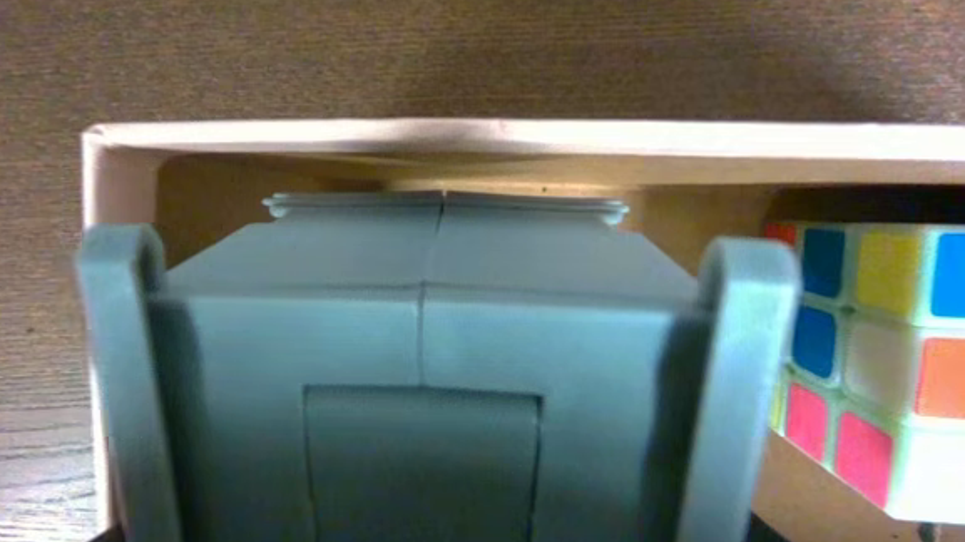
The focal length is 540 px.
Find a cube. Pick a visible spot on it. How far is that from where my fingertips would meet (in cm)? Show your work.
Where the fingertips would meet: at (423, 453), depth ≈ 9.5 cm
Cube: at (910, 255), depth ≈ 10.1 cm
Forward = object depth - fingertip depth = 10.1 - 9.5 = 0.6 cm
Right of the fingertips ≈ 9.2 cm
Down from the fingertips ≈ -3.5 cm
Distance = sqrt(forward^2 + right^2 + down^2) = sqrt(0.6^2 + 9.2^2 + (-3.5)^2) = 9.9 cm
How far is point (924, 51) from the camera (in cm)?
14.7
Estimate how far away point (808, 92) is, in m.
0.15
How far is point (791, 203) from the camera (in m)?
0.15
